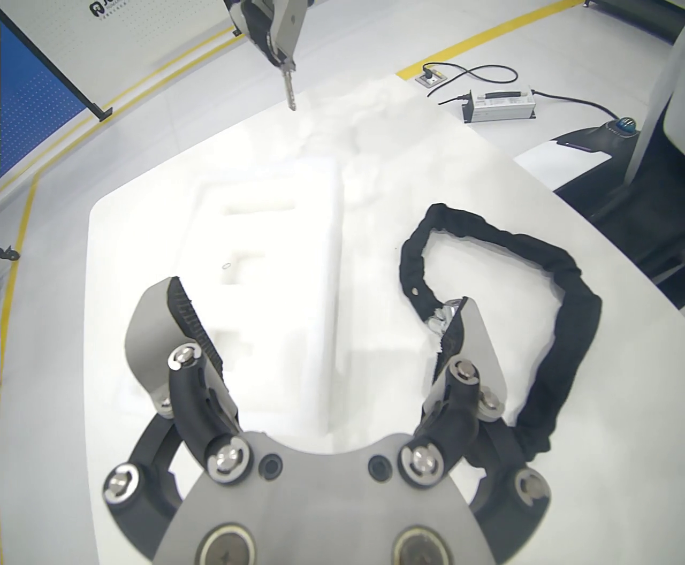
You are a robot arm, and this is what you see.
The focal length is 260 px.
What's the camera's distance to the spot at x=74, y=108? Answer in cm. 196 centimeters
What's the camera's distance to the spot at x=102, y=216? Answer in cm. 43 centimeters
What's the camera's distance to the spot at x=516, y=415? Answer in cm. 20 centimeters
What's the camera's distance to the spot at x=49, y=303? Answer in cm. 131 centimeters
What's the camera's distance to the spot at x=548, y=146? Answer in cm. 58 centimeters
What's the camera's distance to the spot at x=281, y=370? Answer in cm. 22 centimeters
